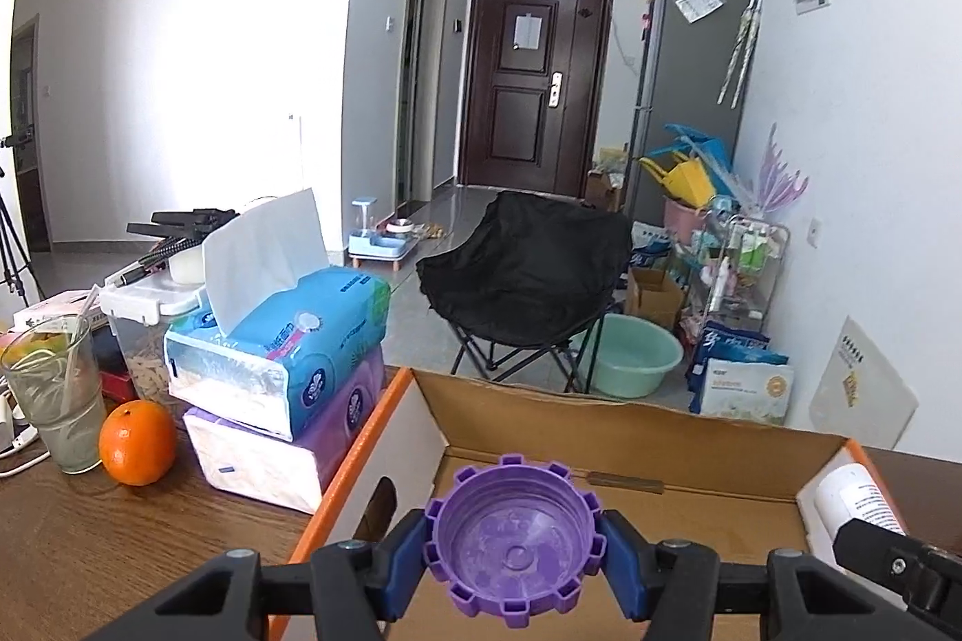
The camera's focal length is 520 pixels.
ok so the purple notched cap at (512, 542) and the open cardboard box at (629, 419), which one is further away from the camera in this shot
open cardboard box
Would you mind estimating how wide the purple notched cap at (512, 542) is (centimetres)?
4.7
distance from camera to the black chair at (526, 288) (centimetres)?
152.1
